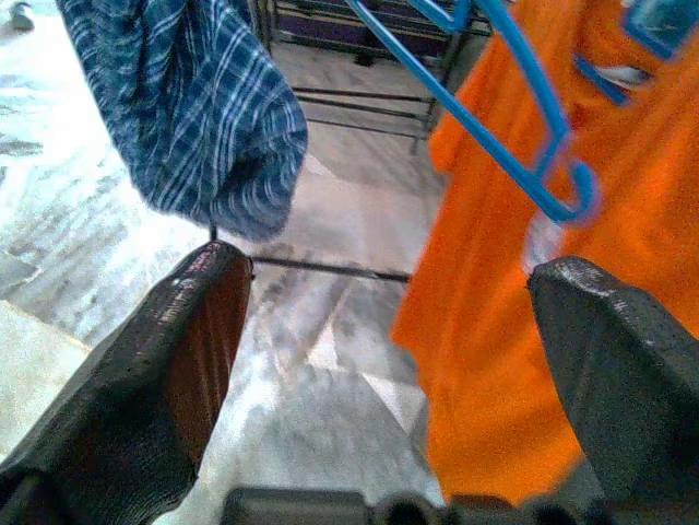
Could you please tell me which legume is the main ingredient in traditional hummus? Chickpeas
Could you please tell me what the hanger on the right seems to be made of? It seems to be made of plastic.
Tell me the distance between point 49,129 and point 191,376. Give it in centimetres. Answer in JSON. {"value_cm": 148.7}
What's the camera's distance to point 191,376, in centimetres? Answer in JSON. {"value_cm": 7.0}
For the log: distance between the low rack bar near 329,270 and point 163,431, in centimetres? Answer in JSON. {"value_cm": 97.4}
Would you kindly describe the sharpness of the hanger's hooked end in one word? Blurry
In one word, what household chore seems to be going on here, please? Laundry
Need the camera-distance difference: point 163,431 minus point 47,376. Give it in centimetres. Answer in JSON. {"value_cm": -72.0}
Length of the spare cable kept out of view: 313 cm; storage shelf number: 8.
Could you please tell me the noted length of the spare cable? 313 cm
